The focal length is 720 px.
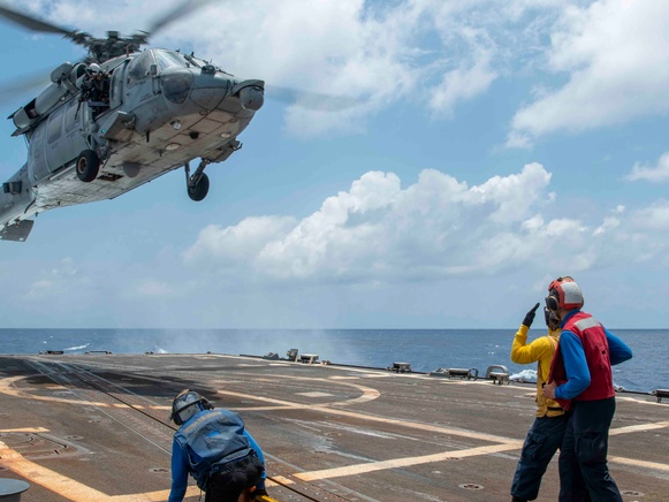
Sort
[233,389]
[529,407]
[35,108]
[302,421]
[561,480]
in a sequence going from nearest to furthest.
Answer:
1. [561,480]
2. [302,421]
3. [529,407]
4. [233,389]
5. [35,108]

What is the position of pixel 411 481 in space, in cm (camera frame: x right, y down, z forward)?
(90, 270, 828)

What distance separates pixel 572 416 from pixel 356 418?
8323 millimetres

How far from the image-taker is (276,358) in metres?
33.2

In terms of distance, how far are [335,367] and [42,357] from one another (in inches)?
523

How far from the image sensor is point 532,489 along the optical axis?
6.21 metres

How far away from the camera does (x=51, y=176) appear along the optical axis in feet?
70.9

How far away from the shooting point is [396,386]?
68.0ft

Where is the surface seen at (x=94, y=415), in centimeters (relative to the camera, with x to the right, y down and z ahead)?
(-440, 303, 1327)

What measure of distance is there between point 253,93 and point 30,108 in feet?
29.6

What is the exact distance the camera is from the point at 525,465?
6229 mm

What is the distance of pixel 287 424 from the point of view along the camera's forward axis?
12806 millimetres

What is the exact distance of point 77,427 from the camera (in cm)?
1169

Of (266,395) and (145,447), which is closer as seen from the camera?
(145,447)

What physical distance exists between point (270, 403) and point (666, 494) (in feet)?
31.8

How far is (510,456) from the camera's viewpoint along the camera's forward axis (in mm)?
9935

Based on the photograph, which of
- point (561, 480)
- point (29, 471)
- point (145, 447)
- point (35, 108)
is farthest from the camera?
point (35, 108)

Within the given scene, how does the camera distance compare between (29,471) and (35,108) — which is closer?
(29,471)

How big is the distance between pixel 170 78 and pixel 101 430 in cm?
902

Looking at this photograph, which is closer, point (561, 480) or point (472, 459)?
point (561, 480)

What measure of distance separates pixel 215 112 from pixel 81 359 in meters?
17.2

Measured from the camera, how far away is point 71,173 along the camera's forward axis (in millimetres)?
20879

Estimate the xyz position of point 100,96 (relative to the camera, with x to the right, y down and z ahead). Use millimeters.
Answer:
(-6096, -4020, 19315)
